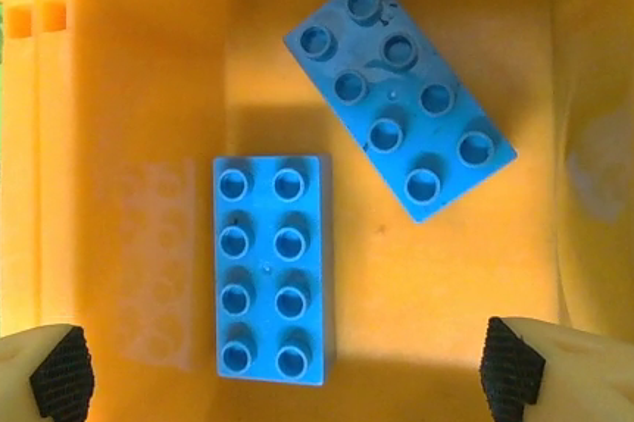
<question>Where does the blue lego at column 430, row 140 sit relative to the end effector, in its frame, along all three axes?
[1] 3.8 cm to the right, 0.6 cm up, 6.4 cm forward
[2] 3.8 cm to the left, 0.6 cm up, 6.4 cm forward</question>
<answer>[1]</answer>
